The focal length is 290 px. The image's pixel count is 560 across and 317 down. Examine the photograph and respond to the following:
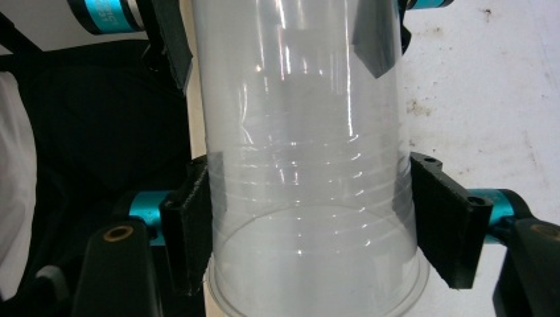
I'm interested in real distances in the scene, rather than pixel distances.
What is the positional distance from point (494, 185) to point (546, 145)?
0.057 m

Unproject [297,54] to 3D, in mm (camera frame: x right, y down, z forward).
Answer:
(4, -23, 65)

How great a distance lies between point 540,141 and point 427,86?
4.01 inches

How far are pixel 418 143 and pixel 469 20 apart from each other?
0.124m

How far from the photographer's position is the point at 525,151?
233mm

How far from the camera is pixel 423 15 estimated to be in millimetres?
253

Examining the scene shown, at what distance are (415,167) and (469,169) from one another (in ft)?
0.616

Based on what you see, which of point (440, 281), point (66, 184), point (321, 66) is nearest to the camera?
point (321, 66)

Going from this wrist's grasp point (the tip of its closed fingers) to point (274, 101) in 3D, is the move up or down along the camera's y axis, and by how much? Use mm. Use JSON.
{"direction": "up", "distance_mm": 20}

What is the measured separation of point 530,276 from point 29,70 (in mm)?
565

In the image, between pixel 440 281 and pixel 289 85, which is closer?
pixel 289 85

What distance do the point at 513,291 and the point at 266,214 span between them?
0.177 ft

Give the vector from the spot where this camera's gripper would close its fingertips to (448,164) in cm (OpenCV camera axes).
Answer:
(12.7, -0.2, 11.8)

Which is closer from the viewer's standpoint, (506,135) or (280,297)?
(280,297)

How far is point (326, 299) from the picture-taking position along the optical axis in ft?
0.213

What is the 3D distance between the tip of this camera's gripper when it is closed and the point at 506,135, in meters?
0.218

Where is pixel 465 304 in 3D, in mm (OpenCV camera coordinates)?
(139, 110, 214)

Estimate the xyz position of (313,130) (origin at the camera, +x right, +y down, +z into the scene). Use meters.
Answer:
(0.008, -0.006, 0.065)

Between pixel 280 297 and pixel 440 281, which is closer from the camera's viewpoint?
pixel 280 297

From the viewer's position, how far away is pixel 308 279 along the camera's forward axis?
0.213 feet

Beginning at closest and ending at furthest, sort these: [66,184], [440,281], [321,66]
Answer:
1. [321,66]
2. [440,281]
3. [66,184]

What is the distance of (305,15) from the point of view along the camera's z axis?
2.52 inches

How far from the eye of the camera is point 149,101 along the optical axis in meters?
0.404

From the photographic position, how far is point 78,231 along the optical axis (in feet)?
1.252

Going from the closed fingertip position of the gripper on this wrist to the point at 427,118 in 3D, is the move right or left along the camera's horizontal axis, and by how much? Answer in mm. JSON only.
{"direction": "right", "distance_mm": 113}

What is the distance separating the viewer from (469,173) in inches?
9.04

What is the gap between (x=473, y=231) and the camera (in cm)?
6.8
